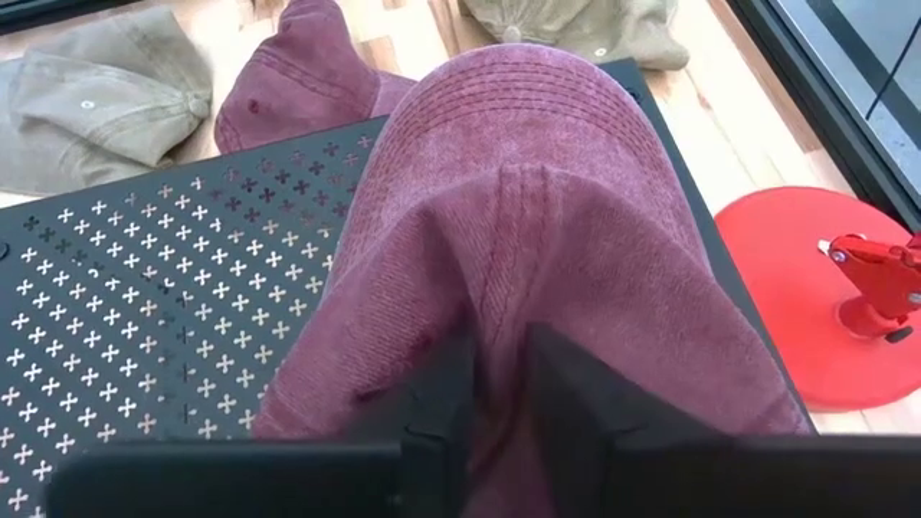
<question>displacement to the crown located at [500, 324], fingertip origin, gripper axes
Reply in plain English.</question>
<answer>0.2 centimeters to the left, 1.1 centimeters up and 1.1 centimeters back, gripper frame.</answer>
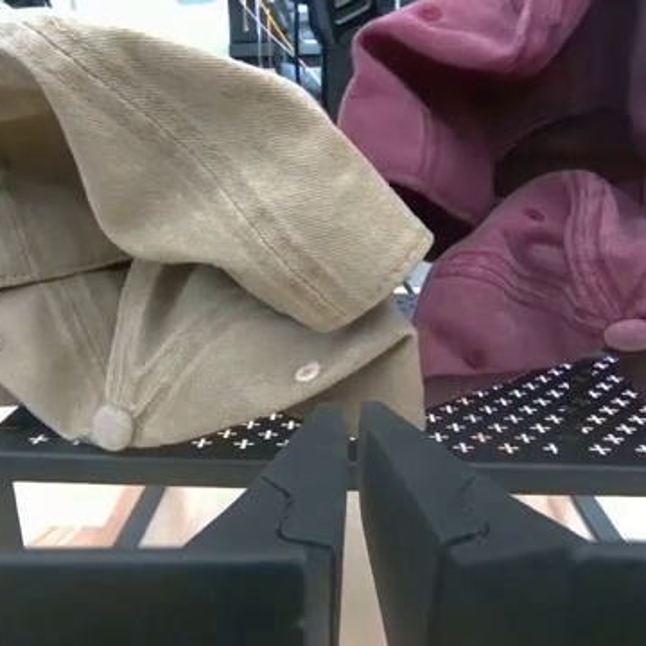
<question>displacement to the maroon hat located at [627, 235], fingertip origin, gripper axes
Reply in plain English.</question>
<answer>10.8 centimeters to the right, 1.2 centimeters up and 11.4 centimeters forward, gripper frame.</answer>
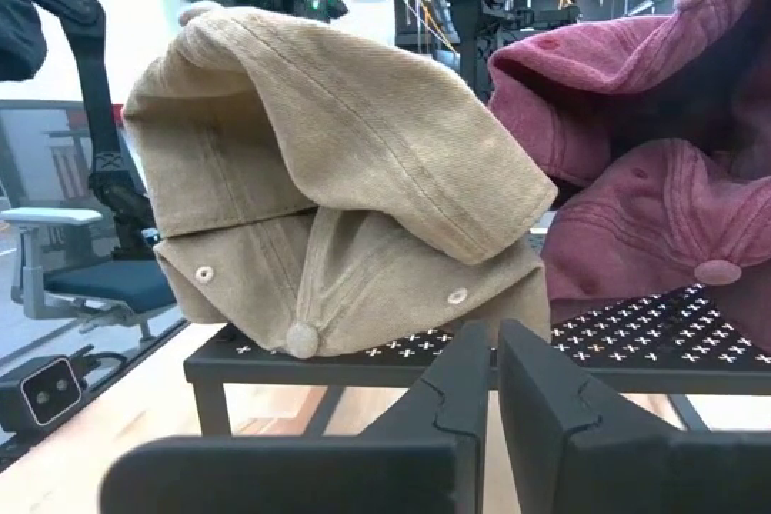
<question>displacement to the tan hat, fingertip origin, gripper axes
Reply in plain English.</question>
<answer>6.0 centimeters to the left, 2.9 centimeters up and 8.8 centimeters forward, gripper frame.</answer>
